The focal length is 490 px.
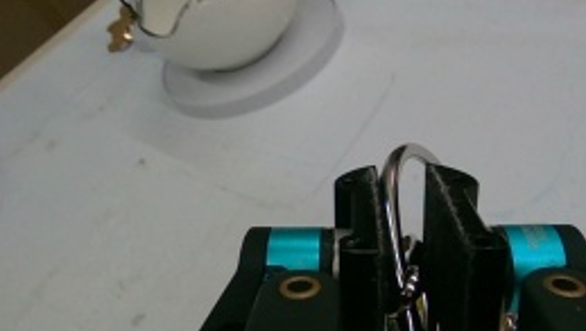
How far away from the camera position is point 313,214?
0.301m

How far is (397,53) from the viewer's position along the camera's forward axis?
37.3cm

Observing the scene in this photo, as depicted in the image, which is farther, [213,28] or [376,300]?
[213,28]

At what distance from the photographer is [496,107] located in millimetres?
299

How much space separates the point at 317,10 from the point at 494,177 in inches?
9.25

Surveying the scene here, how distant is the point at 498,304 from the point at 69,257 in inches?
13.80

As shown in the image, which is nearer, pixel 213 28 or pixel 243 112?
pixel 213 28

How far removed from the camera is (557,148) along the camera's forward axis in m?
0.261

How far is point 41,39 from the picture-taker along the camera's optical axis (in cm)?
188.9

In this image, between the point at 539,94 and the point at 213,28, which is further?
the point at 213,28

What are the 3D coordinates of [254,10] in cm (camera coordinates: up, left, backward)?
(11.1, 2.6, -36.4)

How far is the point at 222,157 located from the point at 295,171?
67mm

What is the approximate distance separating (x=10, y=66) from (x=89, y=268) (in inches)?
69.58

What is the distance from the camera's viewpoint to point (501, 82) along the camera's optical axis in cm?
31.1

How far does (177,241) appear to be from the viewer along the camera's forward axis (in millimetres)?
332

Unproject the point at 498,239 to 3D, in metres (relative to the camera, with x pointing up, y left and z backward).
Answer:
(-0.012, -0.033, -0.075)

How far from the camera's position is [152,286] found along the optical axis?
315 millimetres
